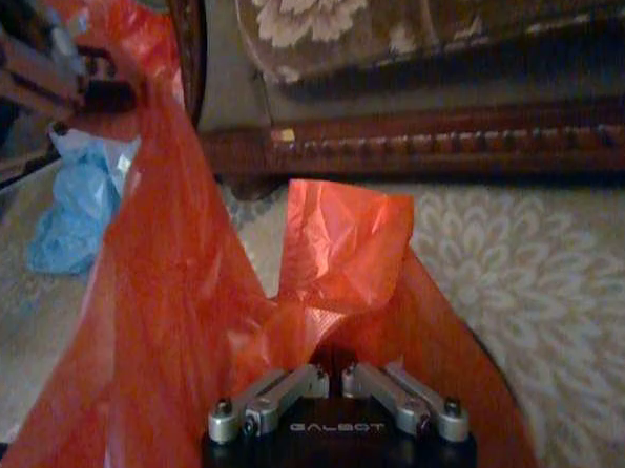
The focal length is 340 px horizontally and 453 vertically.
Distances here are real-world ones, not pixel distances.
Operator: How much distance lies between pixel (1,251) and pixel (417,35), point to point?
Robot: about 55.0 inches
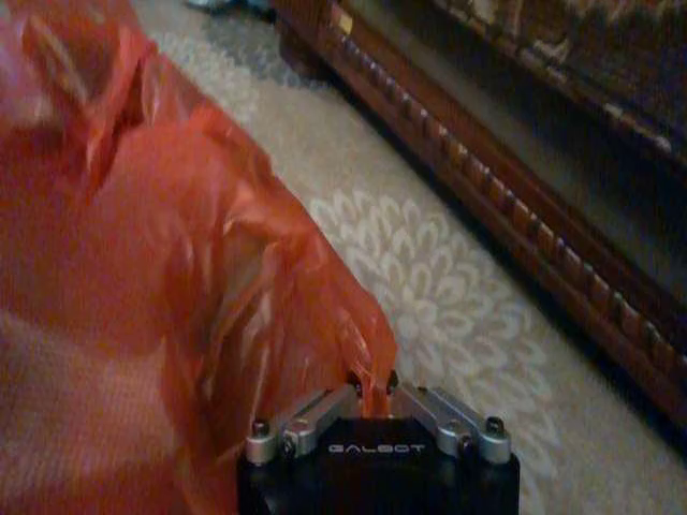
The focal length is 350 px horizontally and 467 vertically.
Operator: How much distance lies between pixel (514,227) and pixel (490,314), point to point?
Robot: about 4.4 inches
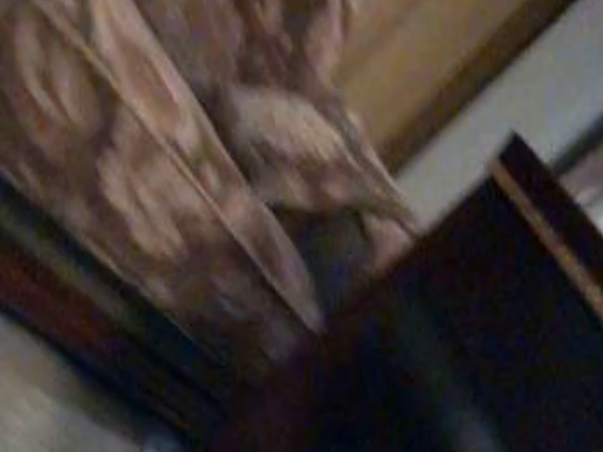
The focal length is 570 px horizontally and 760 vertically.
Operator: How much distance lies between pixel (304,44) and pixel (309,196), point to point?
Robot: about 19.0 inches
